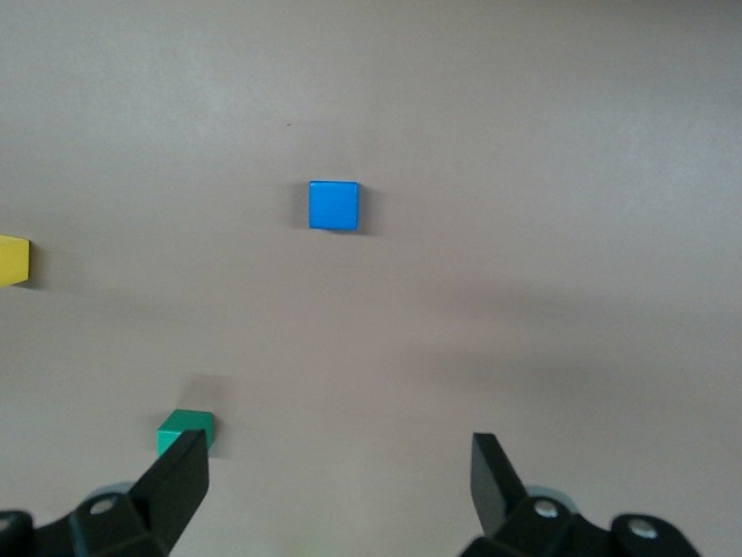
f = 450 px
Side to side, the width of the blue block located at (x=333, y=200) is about 2 in.
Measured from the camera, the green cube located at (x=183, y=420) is 22 in away.
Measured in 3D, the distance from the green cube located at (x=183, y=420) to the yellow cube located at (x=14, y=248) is 11 in.
